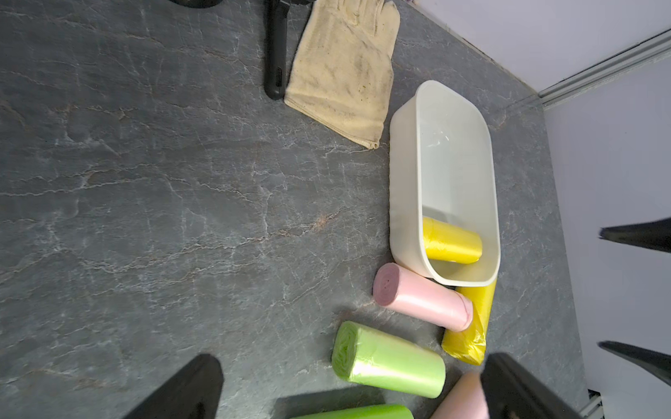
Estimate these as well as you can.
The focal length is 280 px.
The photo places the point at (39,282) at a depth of 193 mm.
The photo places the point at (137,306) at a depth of 217 mm.
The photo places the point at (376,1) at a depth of 405 mm.
